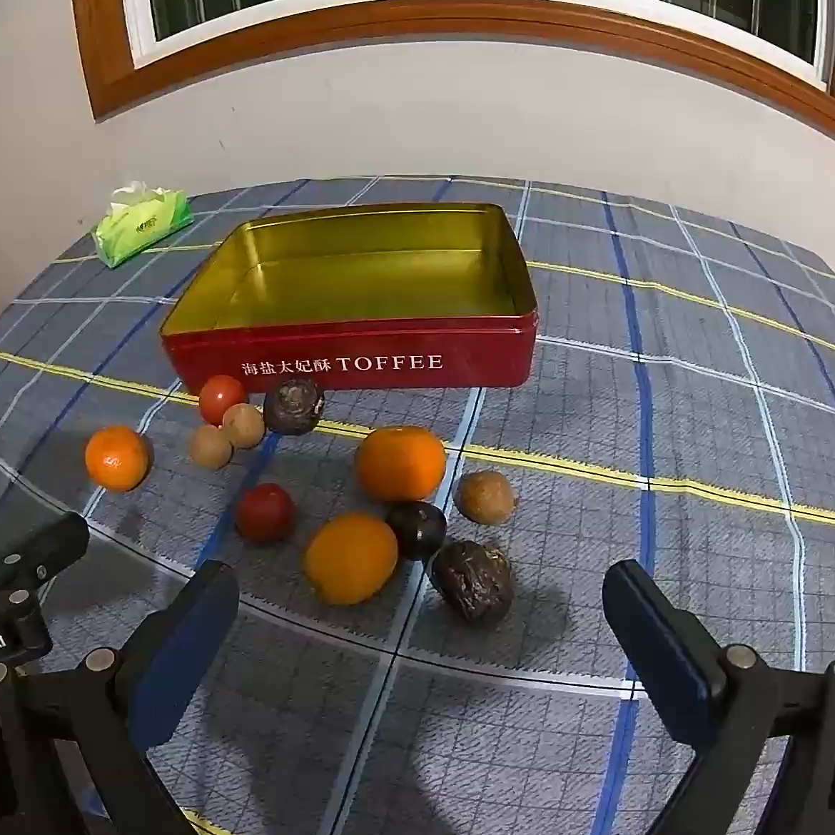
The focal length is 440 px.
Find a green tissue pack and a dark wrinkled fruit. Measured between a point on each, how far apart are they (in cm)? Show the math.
Green tissue pack: pixel (140, 215), depth: about 42.8 cm
Dark wrinkled fruit: pixel (469, 572), depth: about 15.6 cm
Offset in the image plane: about 50.8 cm
Depth offset = 42.8 - 15.6 = 27.2 cm
Distance = sqrt(offset in the image plane^2 + depth offset^2) = sqrt(50.8^2 + 27.2^2) = 57.6 cm
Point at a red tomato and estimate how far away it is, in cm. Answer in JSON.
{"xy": [220, 392], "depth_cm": 23.6}
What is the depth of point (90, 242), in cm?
53.9
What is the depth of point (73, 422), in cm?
26.4
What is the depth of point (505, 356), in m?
0.245
